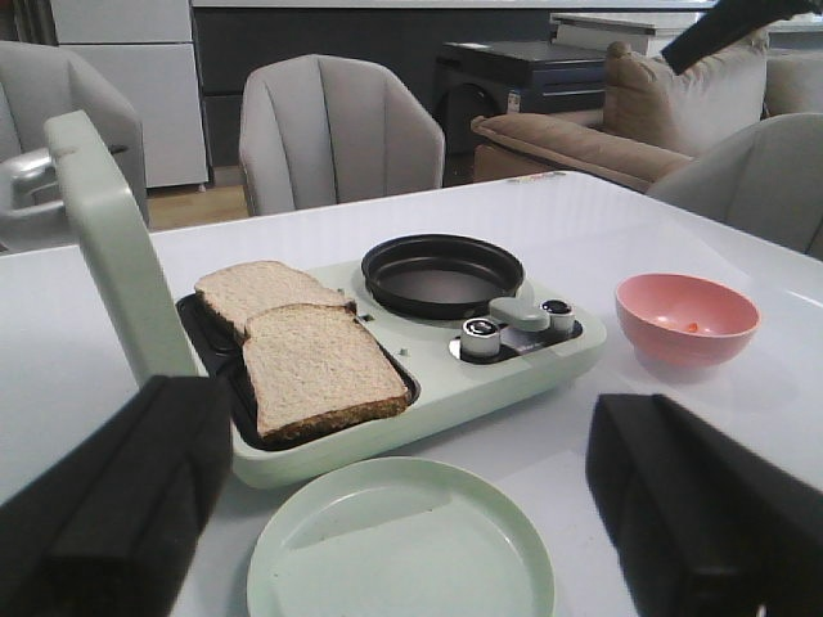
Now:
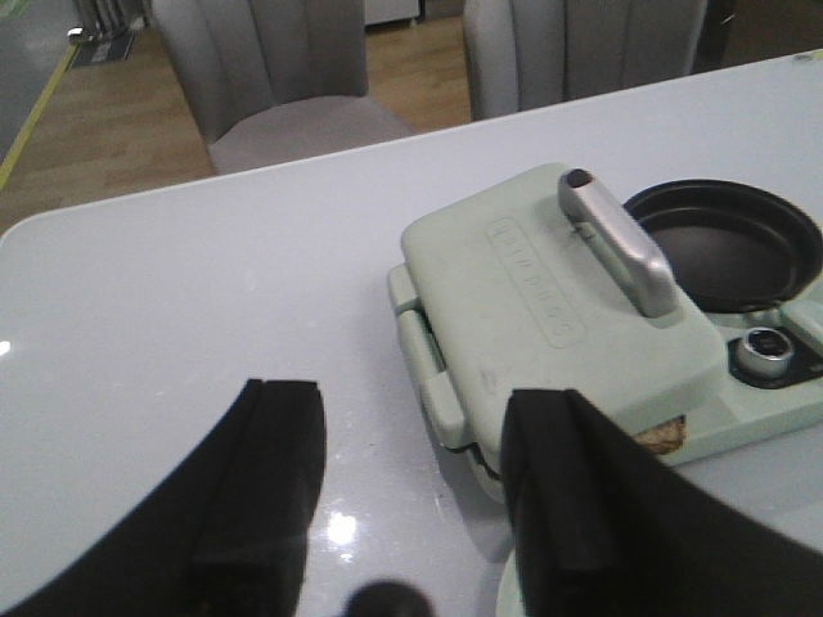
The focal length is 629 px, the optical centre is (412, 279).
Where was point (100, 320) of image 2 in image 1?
out of view
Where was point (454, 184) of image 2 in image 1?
[224, 263]
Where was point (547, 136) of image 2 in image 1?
[312, 229]
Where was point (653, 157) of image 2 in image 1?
hidden
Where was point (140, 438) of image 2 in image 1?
out of view
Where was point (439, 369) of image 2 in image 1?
hidden
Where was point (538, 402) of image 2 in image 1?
on the gripper
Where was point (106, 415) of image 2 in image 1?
out of view
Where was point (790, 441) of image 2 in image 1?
[513, 419]
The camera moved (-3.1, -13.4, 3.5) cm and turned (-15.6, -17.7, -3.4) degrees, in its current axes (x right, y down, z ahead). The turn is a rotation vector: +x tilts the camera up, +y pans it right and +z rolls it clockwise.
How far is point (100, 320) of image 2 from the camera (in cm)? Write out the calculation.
In image 1: out of view, so can't triangulate
Estimated depth ≈ 65.3 cm
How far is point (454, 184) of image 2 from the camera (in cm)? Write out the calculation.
In image 1: (224, 263)
Lens distortion: small
Without the rotation = (224, 263) rotated by (15.6, 17.7, 3.4) degrees = (427, 84)
Disparity in y = 84 - 184 = -100 px
Pixels from centre = 84 - 279 = -195 px
Depth = (focal length * move down - pixels from centre * move ahead) / disparity = (629 * (-13.4) - (-195) * 3.5) / (-100) = (-8428.6 - (-682.5)) / (-100) = -7746.1 / (-100) = 77.5 cm
